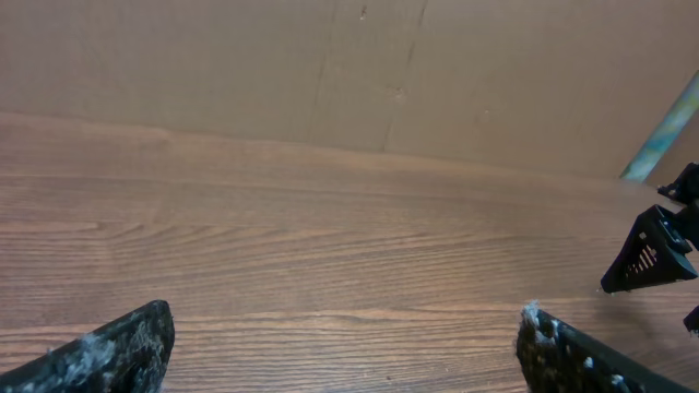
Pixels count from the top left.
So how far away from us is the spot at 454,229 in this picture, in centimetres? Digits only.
49.1
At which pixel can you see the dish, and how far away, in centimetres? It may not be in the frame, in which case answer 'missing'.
missing
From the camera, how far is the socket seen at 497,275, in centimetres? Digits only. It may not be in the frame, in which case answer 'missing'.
missing
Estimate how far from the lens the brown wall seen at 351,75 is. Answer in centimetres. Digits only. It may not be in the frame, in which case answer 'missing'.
59.5
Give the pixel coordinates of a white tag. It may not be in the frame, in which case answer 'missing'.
missing
